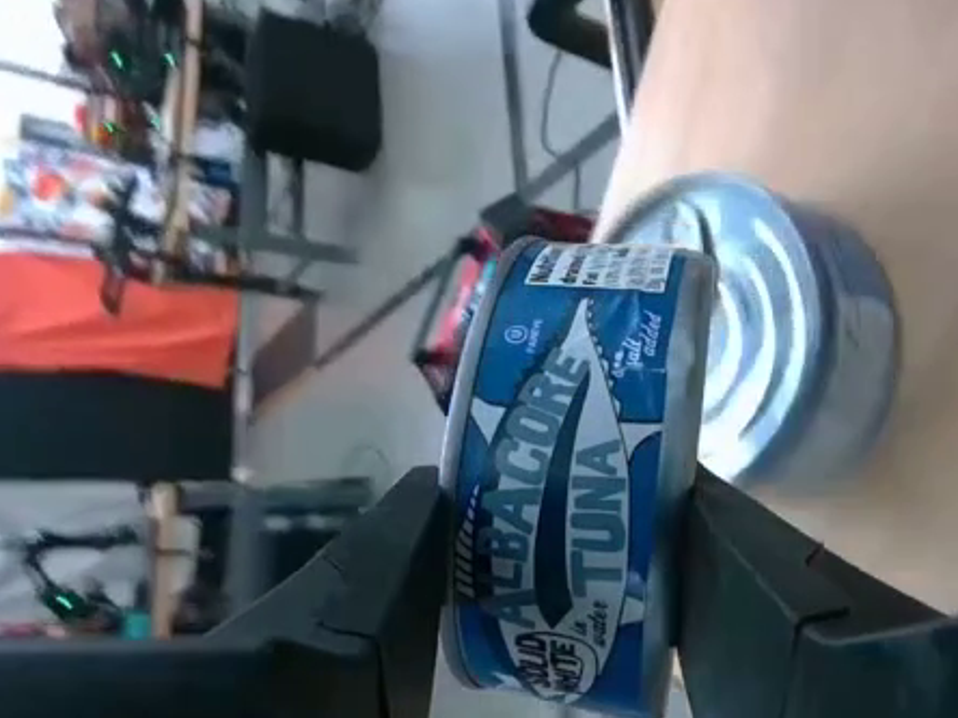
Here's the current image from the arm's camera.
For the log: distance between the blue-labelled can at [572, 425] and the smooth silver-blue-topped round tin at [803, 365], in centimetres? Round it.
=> approx 9 cm
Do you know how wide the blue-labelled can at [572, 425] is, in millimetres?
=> I'd estimate 32 mm.
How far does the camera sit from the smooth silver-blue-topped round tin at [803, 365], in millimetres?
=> Roughly 155 mm.
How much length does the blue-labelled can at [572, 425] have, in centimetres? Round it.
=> Probably 6 cm.
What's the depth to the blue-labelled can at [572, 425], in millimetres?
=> About 89 mm.
